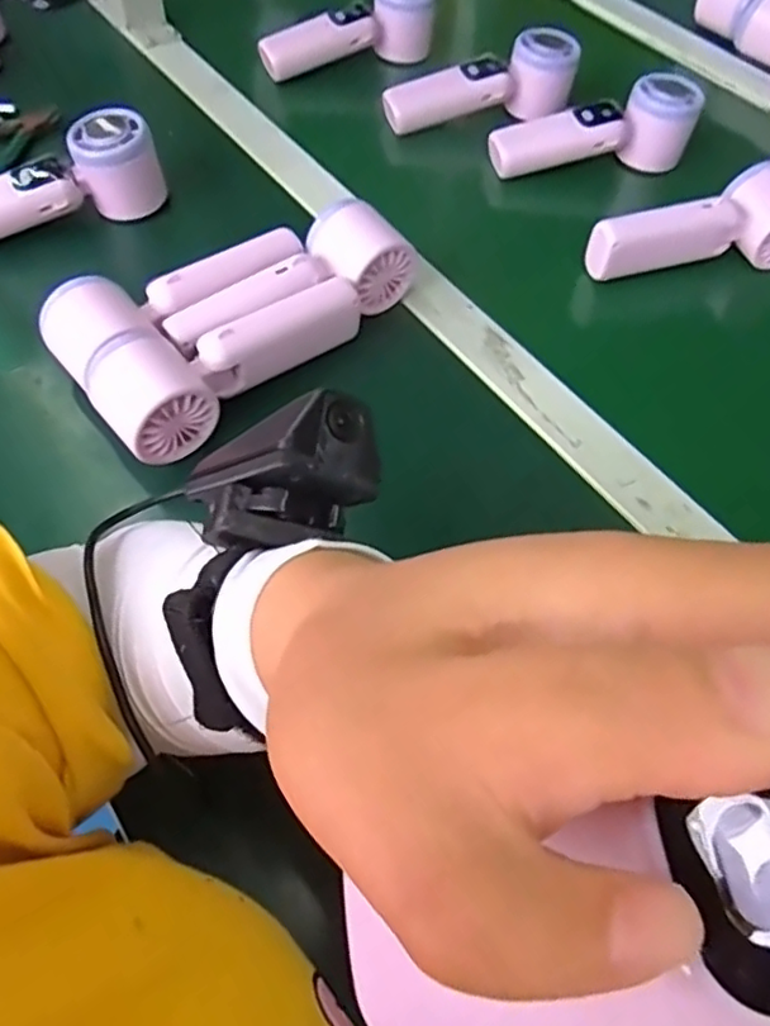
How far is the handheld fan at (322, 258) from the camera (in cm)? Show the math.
Edges: (187, 357), (387, 223)
True size ≈ 15.4 cm
Apparent size = √((387 - 187)² + (357 - 223)²) = 241 px
Focal length ≈ 730 px
Distance = focal length × true size / apparent size = 730 × 15.4 / 241 = 46.6 cm
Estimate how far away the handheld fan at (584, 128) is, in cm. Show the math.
Edges: (497, 175), (705, 99)
True size ≈ 17.9 cm
Apparent size = √((705 - 497)² + (175 - 99)²) = 221 px
Distance = focal length × true size / apparent size = 730 × 17.9 / 221 = 59.1 cm
